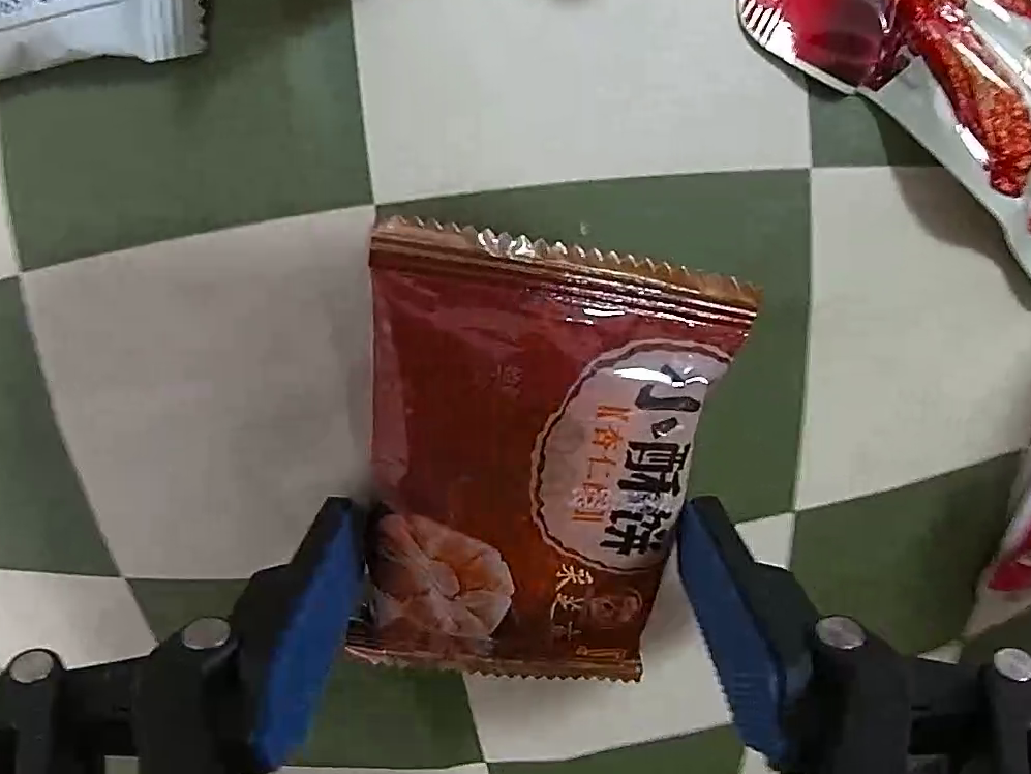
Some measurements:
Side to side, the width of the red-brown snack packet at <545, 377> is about 0.054 metres.
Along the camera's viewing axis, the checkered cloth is 0.099 metres out.
